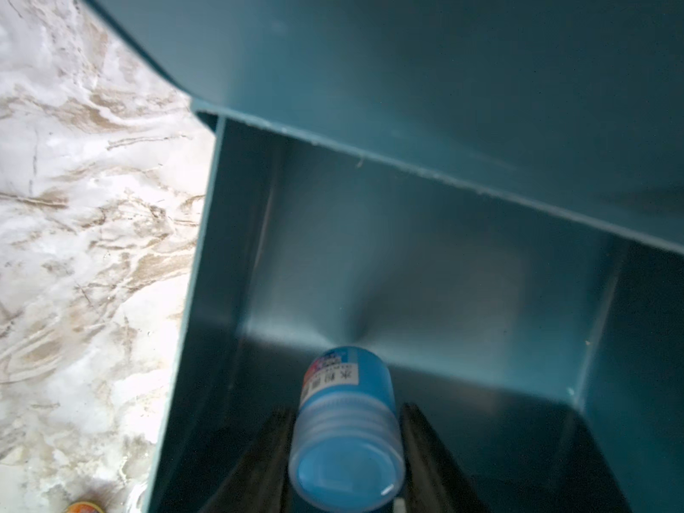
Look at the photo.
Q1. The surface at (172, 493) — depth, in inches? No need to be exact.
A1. about 4 in

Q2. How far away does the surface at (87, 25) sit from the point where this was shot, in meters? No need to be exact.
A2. about 0.20 m

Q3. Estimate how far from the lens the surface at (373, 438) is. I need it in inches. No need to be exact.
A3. about 3 in

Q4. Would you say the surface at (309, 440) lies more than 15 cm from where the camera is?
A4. nope

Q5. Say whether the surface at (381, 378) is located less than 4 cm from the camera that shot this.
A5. nope

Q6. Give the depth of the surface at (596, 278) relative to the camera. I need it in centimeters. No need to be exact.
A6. about 14 cm

